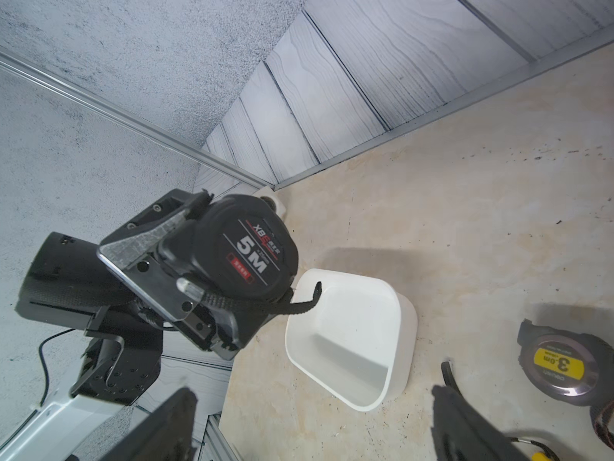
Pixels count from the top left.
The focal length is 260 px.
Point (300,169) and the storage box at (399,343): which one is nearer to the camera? The storage box at (399,343) is the nearer one.
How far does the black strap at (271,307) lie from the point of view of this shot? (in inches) Somewhere near 5.6 inches.
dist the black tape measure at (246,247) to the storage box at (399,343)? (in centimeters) About 25.7 centimeters apart.
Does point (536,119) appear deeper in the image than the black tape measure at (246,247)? Yep
